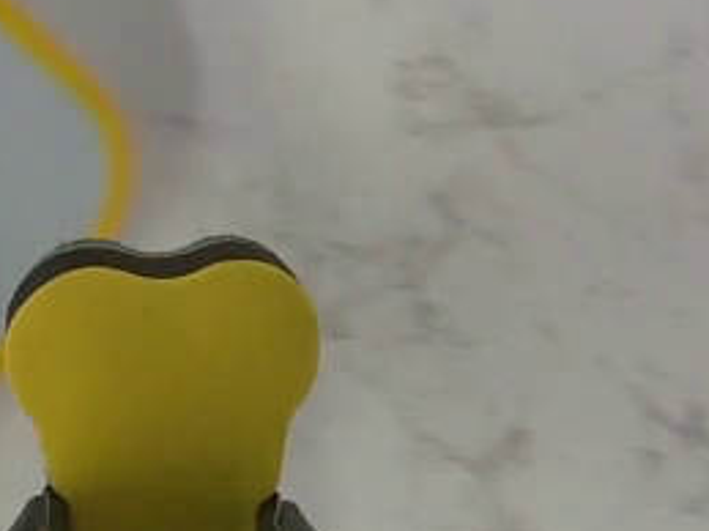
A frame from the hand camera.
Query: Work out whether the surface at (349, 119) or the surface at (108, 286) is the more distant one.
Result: The surface at (349, 119)
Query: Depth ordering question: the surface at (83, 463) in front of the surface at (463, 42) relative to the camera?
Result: Yes
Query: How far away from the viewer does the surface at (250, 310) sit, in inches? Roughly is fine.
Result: 5 inches
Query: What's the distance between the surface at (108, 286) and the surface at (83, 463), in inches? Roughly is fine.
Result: 1 inch
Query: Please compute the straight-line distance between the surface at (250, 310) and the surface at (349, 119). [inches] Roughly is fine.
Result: 5 inches
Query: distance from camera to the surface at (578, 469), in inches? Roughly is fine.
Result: 9 inches
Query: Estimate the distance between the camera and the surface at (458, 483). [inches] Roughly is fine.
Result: 9 inches
